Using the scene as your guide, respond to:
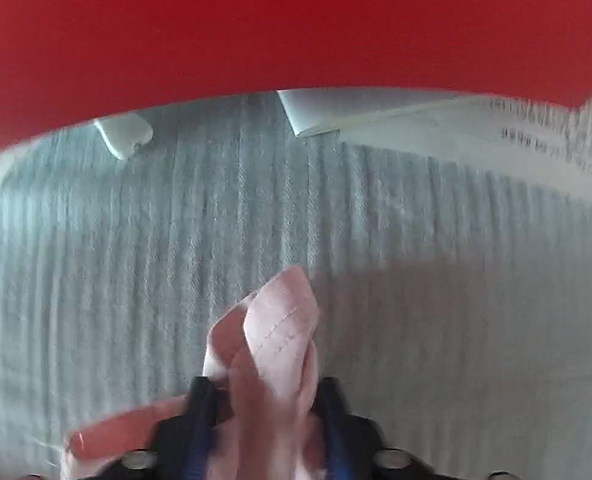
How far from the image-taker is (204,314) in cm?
11.7

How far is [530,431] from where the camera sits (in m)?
0.102

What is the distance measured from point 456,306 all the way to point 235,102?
10.6cm

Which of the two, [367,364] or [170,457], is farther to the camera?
[367,364]

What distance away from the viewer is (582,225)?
0.118 metres

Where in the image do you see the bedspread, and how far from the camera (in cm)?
[456,330], 11.2 cm

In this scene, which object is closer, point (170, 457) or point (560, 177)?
point (170, 457)

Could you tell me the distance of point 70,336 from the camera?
0.116 meters

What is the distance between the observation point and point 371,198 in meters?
0.122

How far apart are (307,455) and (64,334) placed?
9.6 centimetres

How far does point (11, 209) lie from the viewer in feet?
0.418

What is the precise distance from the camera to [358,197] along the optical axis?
12.3 centimetres

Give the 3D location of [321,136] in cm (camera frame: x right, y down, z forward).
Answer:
(0.9, -3.6, 12.8)

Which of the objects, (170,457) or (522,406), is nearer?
(170,457)

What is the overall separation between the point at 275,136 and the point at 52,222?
9.2cm

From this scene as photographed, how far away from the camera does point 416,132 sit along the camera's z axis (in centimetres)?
12.7

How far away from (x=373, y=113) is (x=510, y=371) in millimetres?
101

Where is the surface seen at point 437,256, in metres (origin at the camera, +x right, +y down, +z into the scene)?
(0.046, 0.004, 0.117)
